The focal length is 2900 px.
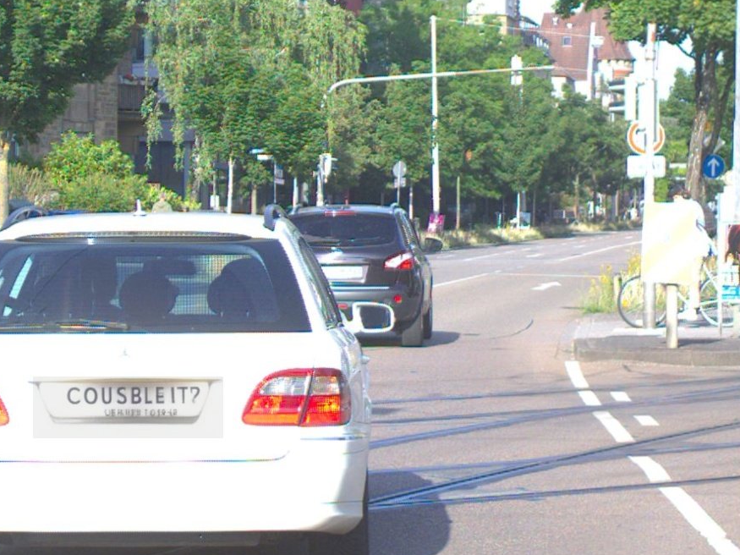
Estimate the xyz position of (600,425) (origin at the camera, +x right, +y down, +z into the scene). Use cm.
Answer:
(169, 107, 2131)

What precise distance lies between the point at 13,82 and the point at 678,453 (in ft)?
106

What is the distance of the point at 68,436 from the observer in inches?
403

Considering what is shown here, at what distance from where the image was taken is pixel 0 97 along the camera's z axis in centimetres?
5351

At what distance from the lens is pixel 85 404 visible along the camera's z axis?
1085cm

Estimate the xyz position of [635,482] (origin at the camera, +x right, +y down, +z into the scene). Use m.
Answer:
(1.53, 1.17, 16.77)

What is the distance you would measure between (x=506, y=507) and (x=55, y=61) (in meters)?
35.3

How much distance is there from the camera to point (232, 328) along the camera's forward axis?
1030 centimetres

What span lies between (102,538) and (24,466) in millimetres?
375

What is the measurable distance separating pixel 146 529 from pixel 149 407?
43cm

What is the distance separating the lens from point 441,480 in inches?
666

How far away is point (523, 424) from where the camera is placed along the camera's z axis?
21.3 metres

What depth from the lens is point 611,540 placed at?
13.7 m

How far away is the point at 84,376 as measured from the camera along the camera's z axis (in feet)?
33.4

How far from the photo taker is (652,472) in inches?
687

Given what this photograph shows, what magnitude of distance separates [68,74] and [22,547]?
135 ft

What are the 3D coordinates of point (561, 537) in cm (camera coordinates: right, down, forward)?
(89, 121, 1366)
